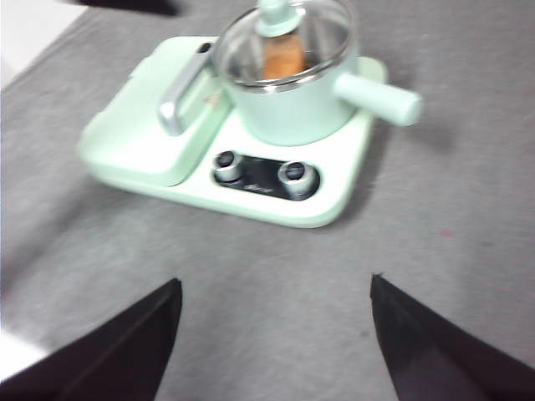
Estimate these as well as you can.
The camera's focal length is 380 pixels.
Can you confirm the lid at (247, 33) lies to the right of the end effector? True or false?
False.
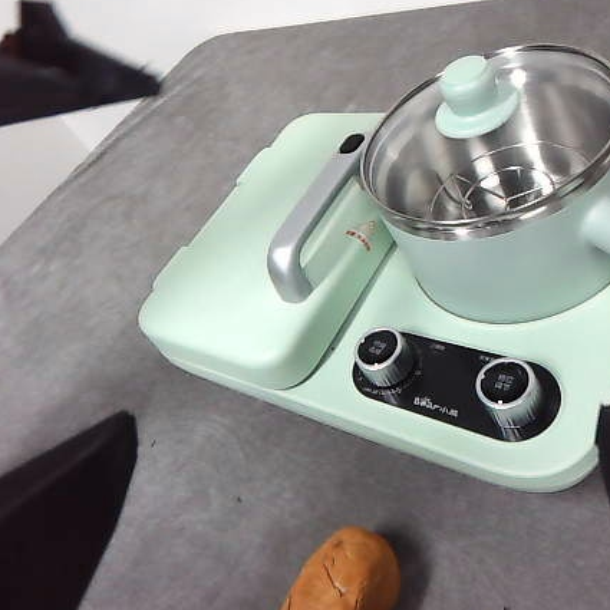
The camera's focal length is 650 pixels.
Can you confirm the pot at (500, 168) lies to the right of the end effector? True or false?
True.
